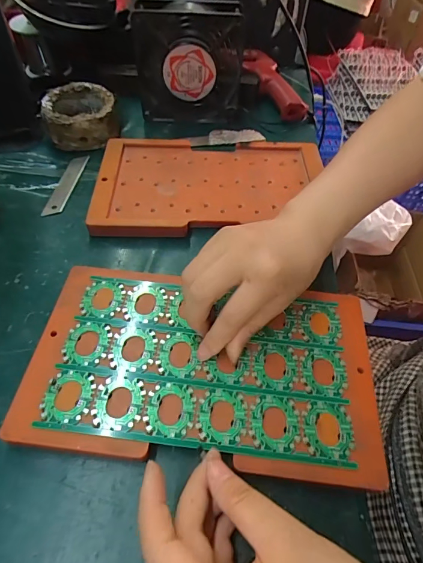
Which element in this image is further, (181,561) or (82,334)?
(82,334)

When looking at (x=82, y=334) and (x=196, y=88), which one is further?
(x=196, y=88)

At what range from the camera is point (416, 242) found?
1.086 meters

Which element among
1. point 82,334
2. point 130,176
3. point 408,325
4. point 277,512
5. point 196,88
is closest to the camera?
point 277,512

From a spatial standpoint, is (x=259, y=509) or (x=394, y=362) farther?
(x=394, y=362)

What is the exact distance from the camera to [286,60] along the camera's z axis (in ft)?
1.817

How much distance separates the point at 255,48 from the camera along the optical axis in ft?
1.714

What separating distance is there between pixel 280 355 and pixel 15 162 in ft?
1.170

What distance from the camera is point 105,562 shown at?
0.661ft

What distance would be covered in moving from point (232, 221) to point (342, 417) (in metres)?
0.197

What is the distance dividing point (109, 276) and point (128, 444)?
0.445ft

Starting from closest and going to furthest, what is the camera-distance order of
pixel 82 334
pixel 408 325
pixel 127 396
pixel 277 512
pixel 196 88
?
pixel 277 512 → pixel 127 396 → pixel 82 334 → pixel 196 88 → pixel 408 325

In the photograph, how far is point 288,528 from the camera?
165 millimetres

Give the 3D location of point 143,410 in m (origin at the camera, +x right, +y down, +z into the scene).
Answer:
(-0.044, 0.085, 0.236)

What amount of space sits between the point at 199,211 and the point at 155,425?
0.668 ft

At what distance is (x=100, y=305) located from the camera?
283mm

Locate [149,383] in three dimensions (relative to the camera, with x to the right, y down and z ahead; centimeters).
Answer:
(-4.3, 7.0, 24.7)

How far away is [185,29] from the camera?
0.396m

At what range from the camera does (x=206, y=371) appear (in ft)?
0.834

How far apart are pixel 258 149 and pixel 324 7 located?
0.994m

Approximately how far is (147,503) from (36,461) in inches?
3.96

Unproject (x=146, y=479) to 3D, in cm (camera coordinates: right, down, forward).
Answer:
(-3.3, 9.9, 18.1)

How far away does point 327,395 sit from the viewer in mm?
247
